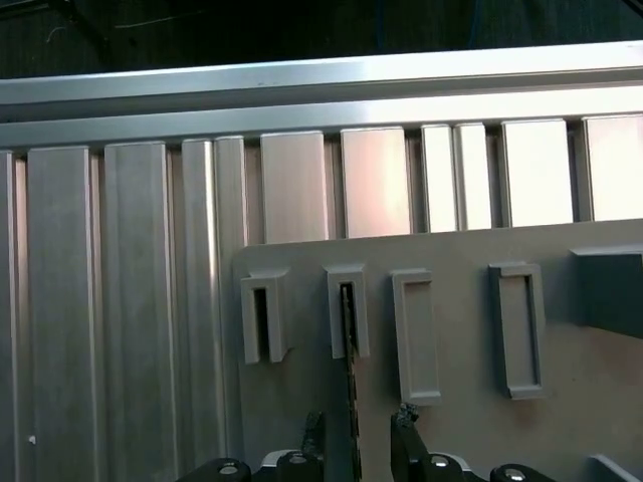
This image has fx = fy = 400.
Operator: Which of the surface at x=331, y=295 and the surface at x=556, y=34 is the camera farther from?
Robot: surface at x=556, y=34
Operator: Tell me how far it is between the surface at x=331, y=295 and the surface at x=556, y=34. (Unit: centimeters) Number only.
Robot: 113.4
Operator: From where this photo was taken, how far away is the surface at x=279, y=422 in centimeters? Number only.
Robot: 18.7
